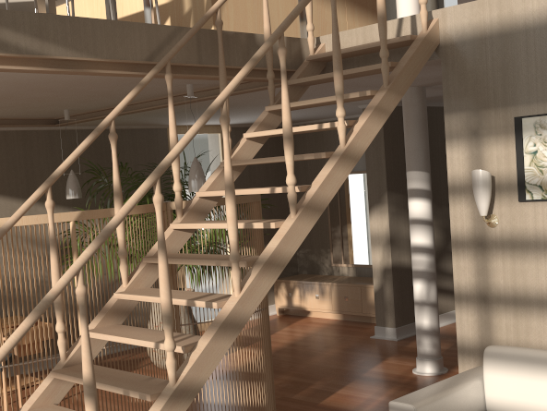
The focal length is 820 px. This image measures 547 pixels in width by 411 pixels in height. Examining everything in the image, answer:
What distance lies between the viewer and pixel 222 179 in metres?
5.02

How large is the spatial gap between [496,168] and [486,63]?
622 mm

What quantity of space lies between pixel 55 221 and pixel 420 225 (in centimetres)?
340

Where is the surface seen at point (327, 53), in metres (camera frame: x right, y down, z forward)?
(0.36, -1.00, 5.44)

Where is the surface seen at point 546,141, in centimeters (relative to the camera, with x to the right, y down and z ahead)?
(153, -36, 461)

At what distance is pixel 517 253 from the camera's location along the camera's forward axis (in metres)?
4.80

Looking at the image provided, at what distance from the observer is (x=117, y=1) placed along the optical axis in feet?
24.3

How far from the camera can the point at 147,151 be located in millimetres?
9053

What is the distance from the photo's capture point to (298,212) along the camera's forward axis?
4.16m

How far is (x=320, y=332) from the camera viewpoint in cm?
899

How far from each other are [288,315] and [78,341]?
19.8ft

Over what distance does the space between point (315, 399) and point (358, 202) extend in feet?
12.9

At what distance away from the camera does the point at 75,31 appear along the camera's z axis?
4.48m

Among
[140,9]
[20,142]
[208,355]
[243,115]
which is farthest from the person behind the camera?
[243,115]

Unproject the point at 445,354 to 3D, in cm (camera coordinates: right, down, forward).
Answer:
(160, 137, 754)

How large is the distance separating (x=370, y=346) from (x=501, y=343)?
3.24 meters

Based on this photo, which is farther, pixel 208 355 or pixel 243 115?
pixel 243 115

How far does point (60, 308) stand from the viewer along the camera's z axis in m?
4.23

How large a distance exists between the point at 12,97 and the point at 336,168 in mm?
2955

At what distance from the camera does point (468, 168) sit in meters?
4.99

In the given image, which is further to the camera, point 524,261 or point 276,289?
point 276,289

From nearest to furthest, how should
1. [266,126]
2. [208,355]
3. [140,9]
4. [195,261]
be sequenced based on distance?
[208,355] → [195,261] → [266,126] → [140,9]

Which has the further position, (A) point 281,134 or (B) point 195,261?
(A) point 281,134
